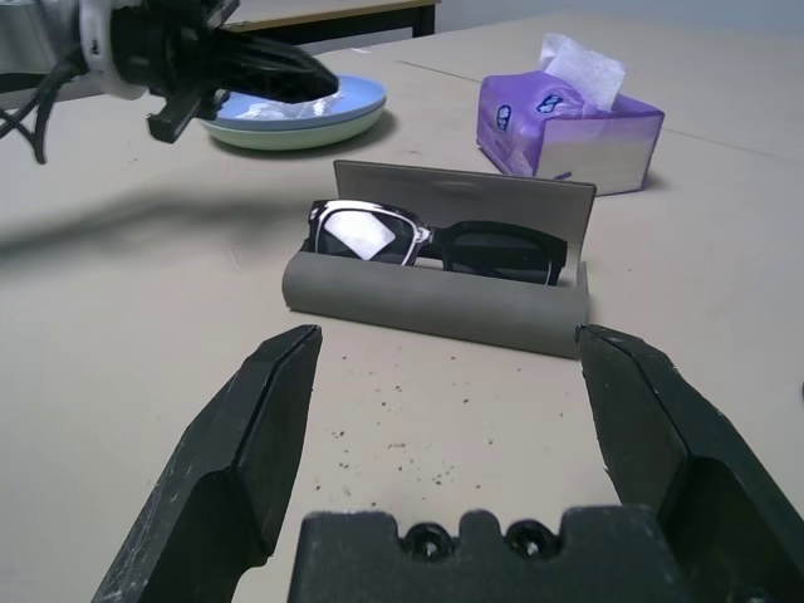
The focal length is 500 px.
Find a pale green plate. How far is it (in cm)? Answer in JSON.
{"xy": [328, 135], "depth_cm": 43.9}
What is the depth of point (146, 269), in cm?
29.8
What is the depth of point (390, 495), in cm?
17.8
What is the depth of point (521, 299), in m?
0.229
